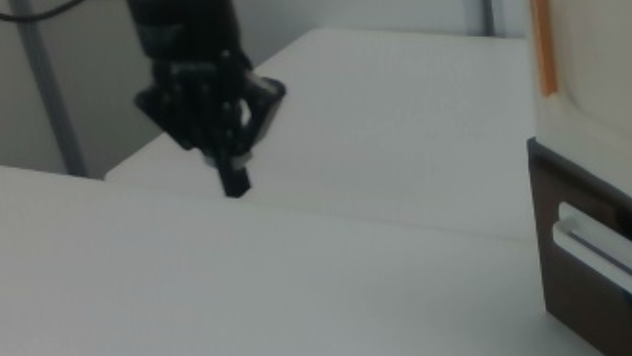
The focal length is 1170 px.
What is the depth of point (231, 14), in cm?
87.4
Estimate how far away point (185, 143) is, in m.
0.934
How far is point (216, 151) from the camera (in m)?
0.930
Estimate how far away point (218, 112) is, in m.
0.899
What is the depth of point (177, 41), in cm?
85.2
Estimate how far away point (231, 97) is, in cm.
89.4
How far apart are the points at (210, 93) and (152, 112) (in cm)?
7.0
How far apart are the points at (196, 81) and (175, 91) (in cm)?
1.8
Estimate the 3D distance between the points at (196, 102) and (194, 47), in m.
0.063
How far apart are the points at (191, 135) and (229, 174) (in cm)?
4.3
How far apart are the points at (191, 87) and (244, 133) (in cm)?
5.4
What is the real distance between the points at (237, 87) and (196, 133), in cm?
6.2
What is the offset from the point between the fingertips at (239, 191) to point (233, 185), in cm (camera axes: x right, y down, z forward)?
-0.2, -0.3, -1.5
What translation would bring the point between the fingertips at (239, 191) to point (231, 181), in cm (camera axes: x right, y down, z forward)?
-0.3, -0.6, -1.7
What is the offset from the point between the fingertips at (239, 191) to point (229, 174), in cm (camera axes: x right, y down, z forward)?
-0.4, -1.2, -2.1
